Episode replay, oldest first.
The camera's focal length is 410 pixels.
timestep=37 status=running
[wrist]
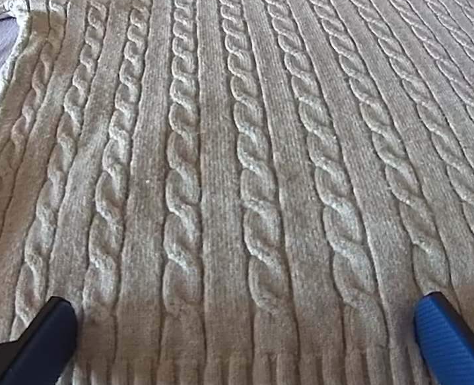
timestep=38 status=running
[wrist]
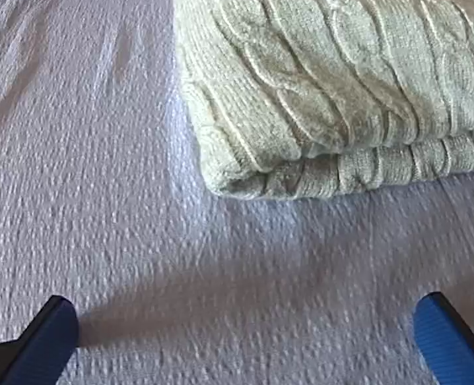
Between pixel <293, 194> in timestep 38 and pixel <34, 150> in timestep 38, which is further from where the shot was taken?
Pixel <34, 150> in timestep 38
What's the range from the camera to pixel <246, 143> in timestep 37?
15.4 centimeters
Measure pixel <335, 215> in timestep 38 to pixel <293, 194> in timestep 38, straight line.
1.6 centimeters
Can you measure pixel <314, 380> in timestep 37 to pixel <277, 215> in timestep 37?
5.5 centimeters
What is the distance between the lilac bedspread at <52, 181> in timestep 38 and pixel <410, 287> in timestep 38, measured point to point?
13.0 centimeters
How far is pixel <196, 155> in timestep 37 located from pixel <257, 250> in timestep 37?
4.6 centimeters
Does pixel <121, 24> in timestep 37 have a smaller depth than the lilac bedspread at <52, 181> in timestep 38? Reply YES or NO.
NO
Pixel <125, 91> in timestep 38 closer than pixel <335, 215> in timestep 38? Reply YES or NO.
NO
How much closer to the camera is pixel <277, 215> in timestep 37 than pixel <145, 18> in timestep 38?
6.5 centimeters
